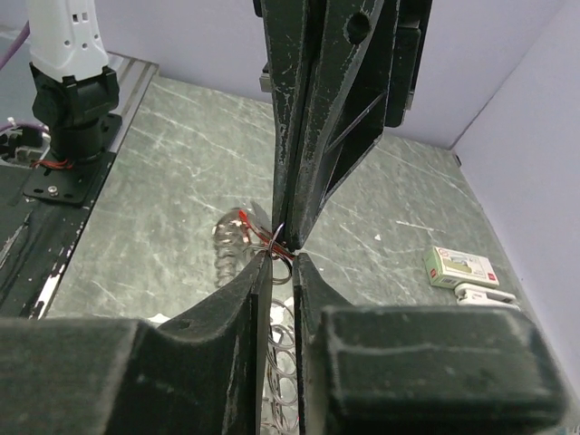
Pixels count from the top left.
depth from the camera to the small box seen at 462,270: 0.56 metres
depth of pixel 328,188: 0.16 metres
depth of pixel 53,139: 0.47 metres
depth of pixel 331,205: 0.62 metres
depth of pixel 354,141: 0.17 metres
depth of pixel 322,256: 0.54 metres
